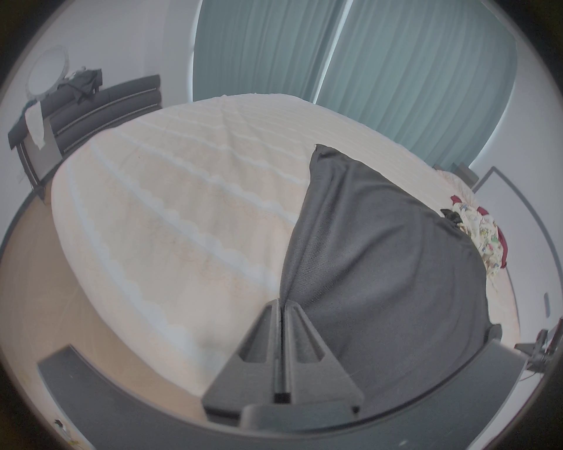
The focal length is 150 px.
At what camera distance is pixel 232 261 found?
0.424 feet

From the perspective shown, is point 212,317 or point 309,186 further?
point 309,186

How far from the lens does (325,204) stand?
18.6 centimetres

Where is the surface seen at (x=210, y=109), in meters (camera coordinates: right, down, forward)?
(-0.228, -0.380, 0.398)

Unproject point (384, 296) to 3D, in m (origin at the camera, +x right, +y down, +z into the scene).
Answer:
(0.100, 0.069, 0.121)

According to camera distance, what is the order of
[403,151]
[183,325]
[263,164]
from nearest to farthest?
[183,325], [263,164], [403,151]

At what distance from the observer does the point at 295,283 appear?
12.0cm

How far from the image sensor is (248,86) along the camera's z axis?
4.076 ft

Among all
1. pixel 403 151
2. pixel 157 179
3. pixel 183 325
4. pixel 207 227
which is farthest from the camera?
pixel 403 151

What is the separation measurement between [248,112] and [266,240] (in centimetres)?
49.1

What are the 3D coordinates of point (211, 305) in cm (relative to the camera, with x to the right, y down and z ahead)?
(-5.3, 6.1, 10.3)

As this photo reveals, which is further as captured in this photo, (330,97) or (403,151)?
(330,97)

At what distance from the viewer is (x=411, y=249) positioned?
17.4 centimetres

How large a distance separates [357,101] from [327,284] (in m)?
1.620

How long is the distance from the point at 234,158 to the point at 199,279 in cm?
19.5

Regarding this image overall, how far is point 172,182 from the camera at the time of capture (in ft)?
0.557

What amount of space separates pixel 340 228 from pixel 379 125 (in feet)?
5.182

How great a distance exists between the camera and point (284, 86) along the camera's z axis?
1.152 metres

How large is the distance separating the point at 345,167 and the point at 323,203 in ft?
0.425

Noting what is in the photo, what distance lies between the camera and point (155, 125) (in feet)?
0.900

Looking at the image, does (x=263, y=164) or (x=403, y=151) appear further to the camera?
(x=403, y=151)

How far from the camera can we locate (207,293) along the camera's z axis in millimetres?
108
